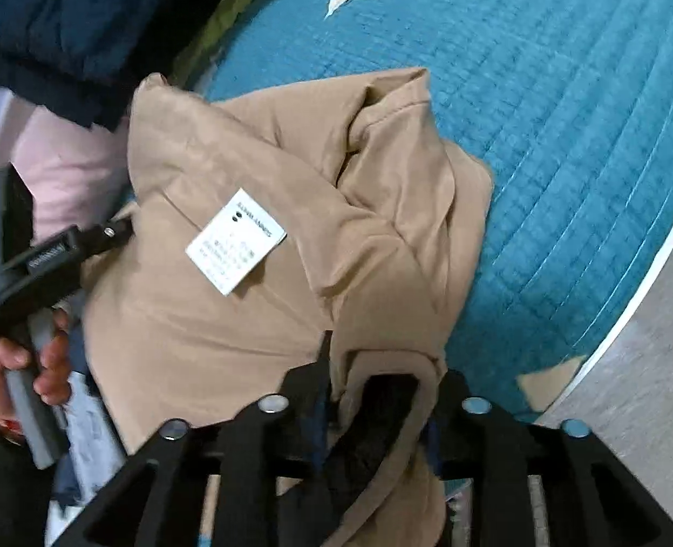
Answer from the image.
1. Depth estimate for point (537, 92), please. (in mm)
roughly 134 mm
2. Guess how far point (437, 458) is from the lens. (in mm)
roughly 65 mm
3. Tell me how far into the scene point (456, 61) sits, measured from the camera. (in mm)
roughly 166 mm
4. Between point (289, 57) and point (562, 374), which is further from where the shot was taken?
point (289, 57)
5. So how far away from us is point (388, 81) in this picture, in mm?
roughly 98 mm
